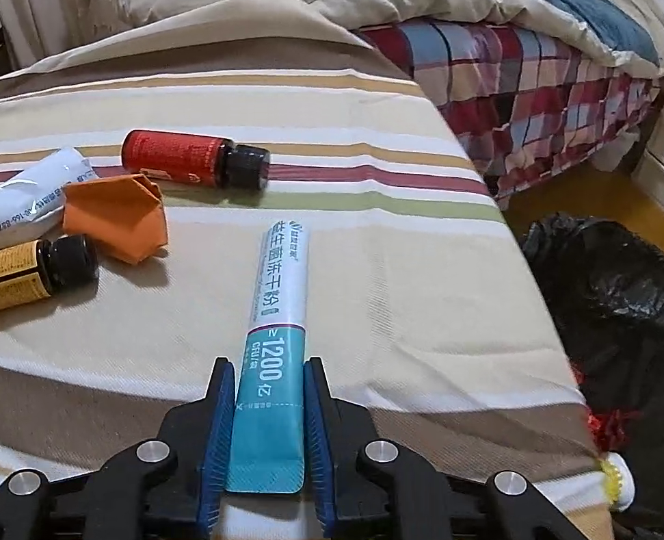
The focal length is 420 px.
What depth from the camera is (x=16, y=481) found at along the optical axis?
55mm

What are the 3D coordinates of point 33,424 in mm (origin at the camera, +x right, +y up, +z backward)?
(-97, -52, -107)

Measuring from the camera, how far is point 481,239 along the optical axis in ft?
0.593

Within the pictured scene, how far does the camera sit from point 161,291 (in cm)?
14.8

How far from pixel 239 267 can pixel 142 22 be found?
43.4 centimetres

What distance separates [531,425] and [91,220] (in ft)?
0.599

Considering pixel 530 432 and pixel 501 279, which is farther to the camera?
pixel 501 279

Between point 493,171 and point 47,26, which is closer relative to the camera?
point 493,171

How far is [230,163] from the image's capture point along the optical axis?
0.178 m

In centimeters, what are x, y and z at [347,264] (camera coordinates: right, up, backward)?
(0.6, 0.2, -16.4)

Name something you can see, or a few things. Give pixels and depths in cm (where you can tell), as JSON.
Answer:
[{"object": "red bottle", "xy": [193, 159], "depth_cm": 17.6}, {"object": "black bag", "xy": [645, 361]}, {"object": "yellow-labelled bottle", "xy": [9, 282], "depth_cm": 12.4}, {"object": "white pouch", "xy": [16, 213], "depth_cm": 13.9}, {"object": "folded orange paper", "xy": [122, 227], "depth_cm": 14.7}]

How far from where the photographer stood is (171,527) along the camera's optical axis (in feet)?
0.198

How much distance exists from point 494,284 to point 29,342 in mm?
184

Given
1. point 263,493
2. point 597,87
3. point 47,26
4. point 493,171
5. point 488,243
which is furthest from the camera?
point 47,26

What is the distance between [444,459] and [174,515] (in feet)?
0.275

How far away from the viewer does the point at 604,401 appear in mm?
313

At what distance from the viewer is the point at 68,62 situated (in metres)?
0.277

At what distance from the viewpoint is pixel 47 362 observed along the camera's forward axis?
122 millimetres
